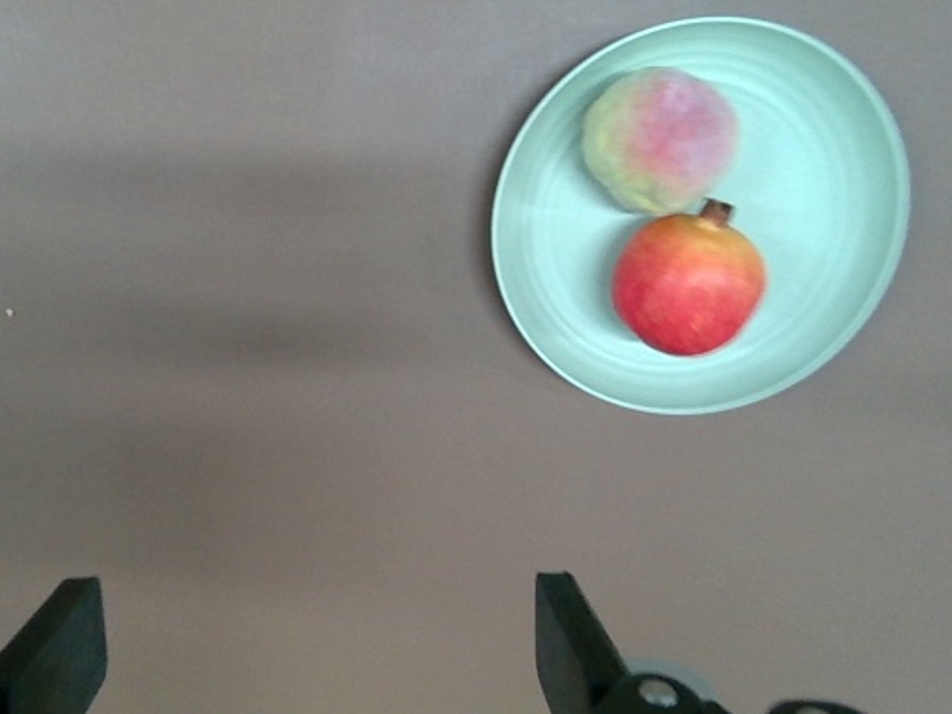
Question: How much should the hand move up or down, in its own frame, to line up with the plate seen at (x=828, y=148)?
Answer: 12.6 centimetres up

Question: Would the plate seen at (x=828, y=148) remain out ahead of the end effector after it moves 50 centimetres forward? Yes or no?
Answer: no

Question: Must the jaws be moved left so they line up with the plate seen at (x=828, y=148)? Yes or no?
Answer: no

